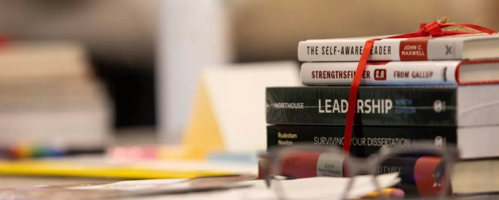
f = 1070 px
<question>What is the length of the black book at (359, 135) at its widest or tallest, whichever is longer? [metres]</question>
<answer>0.22</answer>
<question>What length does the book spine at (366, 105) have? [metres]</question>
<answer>0.22</answer>
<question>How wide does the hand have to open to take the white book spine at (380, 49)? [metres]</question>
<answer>0.02</answer>
